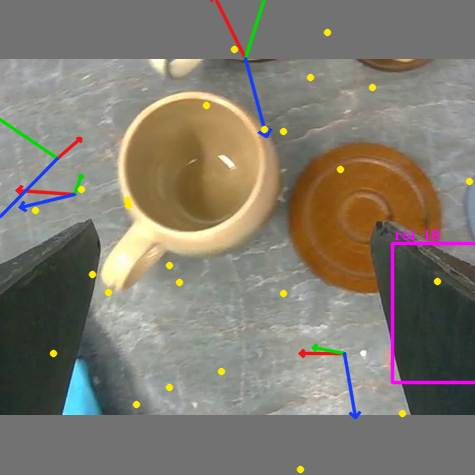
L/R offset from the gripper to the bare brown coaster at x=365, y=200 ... Right by 9.4 cm
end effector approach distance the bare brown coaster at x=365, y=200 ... 12.9 cm
